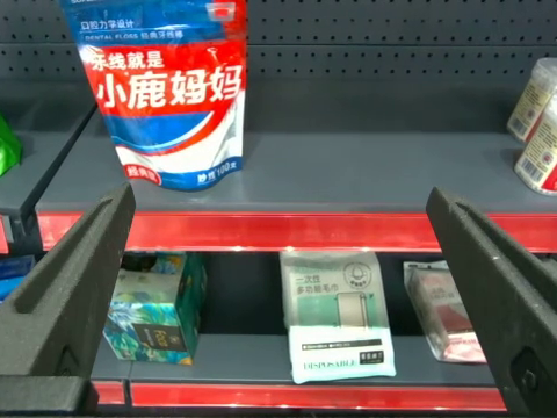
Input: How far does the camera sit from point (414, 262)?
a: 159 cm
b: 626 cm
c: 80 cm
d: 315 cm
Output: c
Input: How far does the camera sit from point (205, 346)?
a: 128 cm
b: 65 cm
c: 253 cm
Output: b
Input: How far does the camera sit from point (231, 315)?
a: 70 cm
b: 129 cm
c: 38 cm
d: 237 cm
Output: a
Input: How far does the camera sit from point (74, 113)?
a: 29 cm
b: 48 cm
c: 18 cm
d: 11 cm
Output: b
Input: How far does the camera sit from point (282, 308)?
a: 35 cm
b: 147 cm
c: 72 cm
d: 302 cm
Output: c
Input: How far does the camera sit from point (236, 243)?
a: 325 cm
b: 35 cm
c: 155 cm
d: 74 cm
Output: b
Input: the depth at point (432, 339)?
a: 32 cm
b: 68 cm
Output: b
